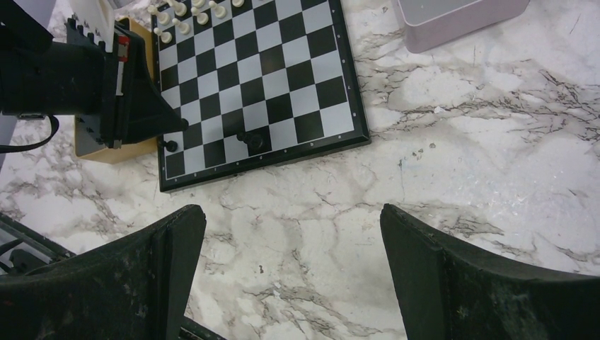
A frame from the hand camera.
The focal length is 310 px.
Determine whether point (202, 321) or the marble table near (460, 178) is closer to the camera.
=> marble table near (460, 178)
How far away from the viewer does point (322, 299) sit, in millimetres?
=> 325
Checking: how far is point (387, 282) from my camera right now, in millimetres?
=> 304
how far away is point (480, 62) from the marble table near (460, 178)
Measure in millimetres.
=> 117
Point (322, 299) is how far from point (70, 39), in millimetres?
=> 337
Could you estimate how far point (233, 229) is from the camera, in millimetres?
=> 377
